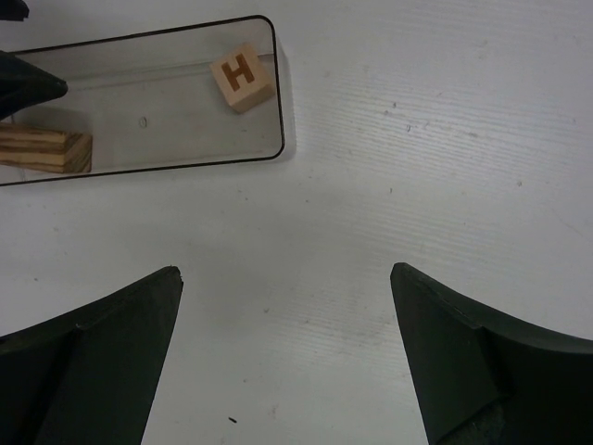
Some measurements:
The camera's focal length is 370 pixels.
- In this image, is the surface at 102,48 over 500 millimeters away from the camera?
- nope
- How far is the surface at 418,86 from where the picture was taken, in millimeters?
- about 244 millimeters
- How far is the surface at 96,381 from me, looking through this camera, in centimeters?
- about 8.8 centimeters
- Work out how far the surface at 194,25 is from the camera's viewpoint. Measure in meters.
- about 0.254 meters
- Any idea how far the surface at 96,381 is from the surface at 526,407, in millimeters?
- about 92 millimeters
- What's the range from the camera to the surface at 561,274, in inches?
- about 9.9 inches
